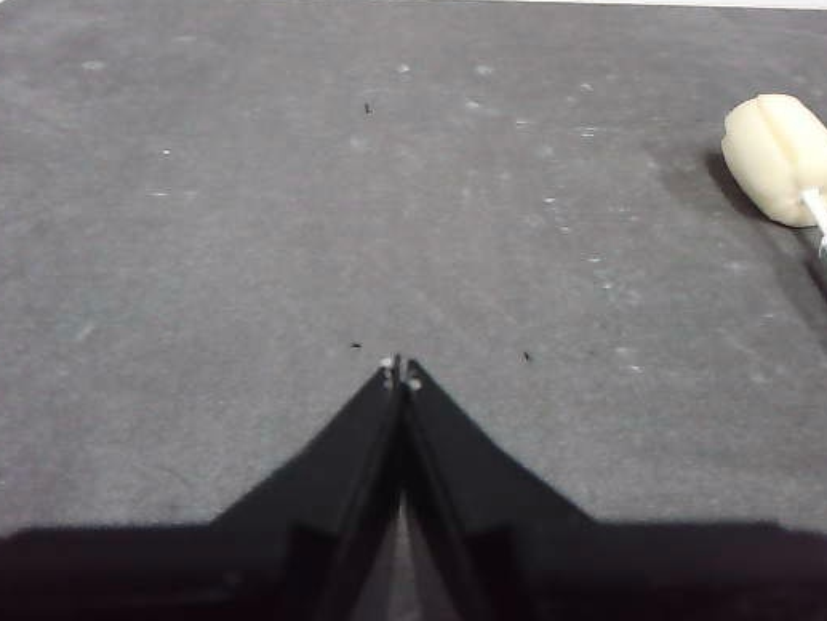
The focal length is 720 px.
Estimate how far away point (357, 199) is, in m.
0.40
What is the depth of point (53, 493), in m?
0.24
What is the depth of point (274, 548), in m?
0.06
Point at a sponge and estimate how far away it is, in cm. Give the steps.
Position in the image: (781, 152)
Edge pixels: (746, 193), (822, 125)
Apparent span = sqrt((822 - 746)^2 + (193 - 125)^2) = 102 px
Real span: about 5.4 cm
Distance = focal length * real span / apparent span = 720 * 5.4 / 102 = 38.1 cm
